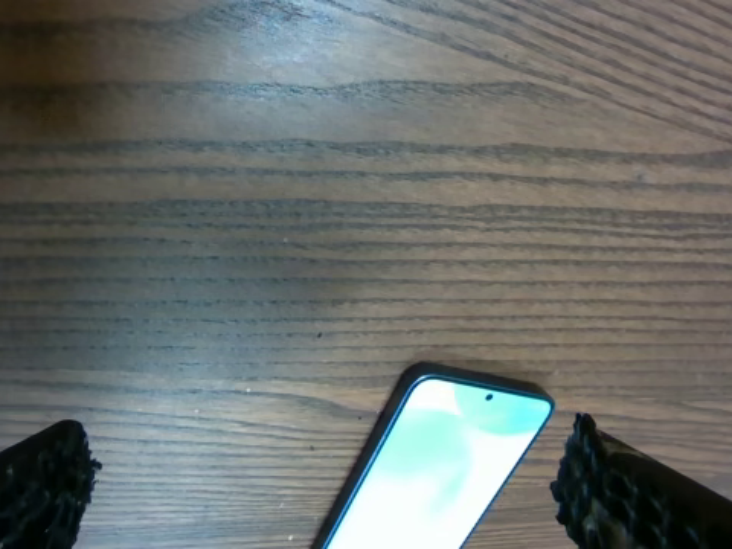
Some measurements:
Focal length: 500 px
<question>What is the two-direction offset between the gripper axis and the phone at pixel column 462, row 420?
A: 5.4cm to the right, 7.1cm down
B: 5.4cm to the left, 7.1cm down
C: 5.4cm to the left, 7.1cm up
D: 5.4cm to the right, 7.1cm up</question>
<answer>A</answer>
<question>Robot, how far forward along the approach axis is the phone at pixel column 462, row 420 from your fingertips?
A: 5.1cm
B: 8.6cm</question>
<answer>B</answer>
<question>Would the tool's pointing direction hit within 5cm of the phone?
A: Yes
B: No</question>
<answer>B</answer>
